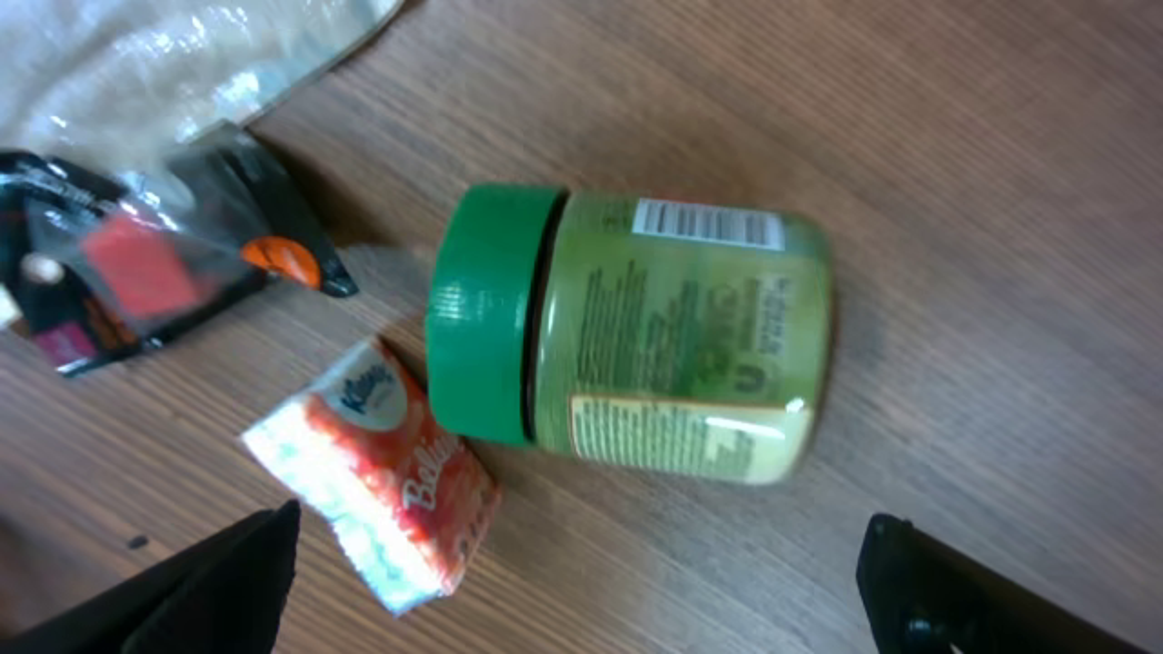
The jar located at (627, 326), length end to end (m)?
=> 0.078 m
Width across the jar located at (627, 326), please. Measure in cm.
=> 5.5 cm
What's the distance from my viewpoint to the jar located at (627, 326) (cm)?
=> 11.2 cm
